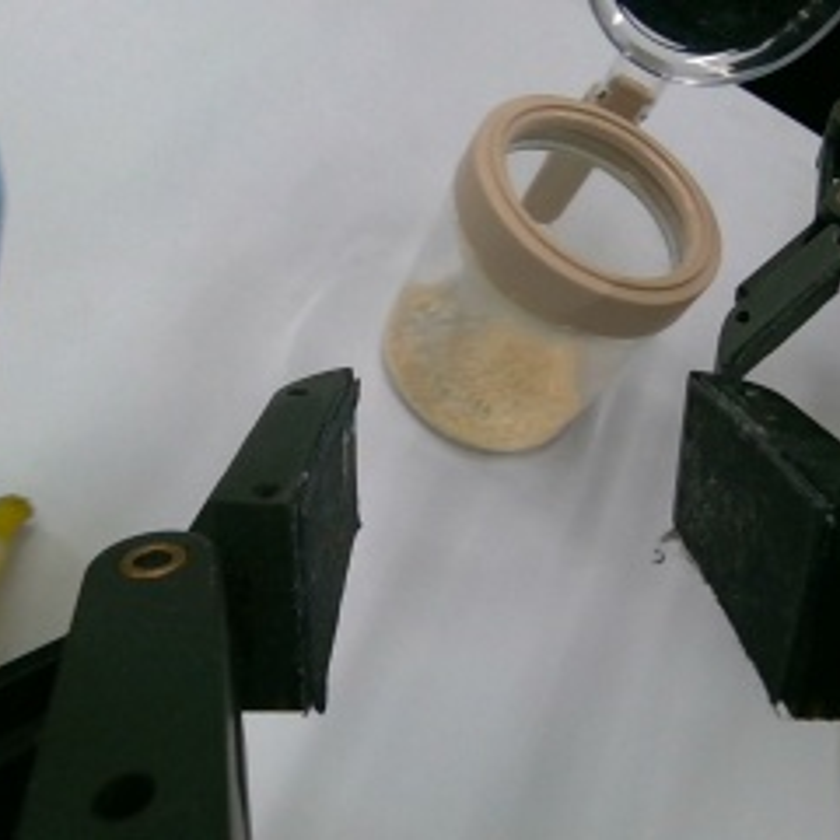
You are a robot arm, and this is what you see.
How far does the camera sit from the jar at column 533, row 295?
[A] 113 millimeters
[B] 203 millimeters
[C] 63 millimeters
[B] 203 millimeters
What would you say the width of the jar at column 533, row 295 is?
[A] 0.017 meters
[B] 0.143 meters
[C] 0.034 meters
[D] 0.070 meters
[D] 0.070 meters
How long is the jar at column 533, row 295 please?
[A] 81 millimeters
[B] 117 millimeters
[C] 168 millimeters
[B] 117 millimeters
